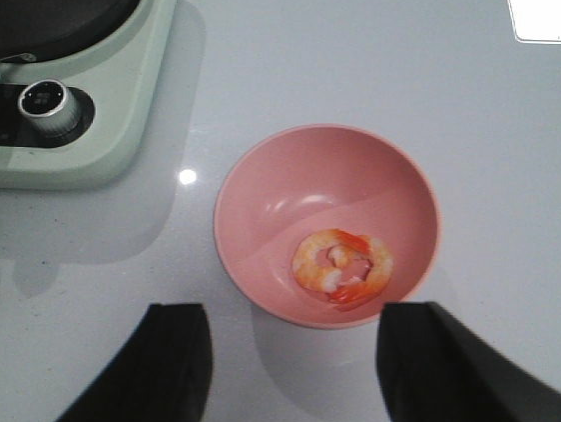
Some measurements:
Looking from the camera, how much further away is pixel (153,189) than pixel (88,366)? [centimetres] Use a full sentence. The depth gap between pixel (88,366) and the farther pixel (153,189) is 5.9 cm.
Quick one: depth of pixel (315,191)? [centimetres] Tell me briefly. The distance between the lens and pixel (315,191) is 34.6 cm.
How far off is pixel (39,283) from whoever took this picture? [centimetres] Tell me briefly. The camera depth at pixel (39,283) is 34.3 cm.
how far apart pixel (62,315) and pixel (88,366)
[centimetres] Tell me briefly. The 3D distance between pixel (62,315) and pixel (88,366) comes to 4.1 cm.
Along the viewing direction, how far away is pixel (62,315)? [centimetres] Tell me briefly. Pixel (62,315) lies at roughly 33.2 cm from the camera.
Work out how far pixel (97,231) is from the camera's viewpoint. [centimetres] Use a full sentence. From where the picture was taken, pixel (97,231) is about 36.0 cm away.
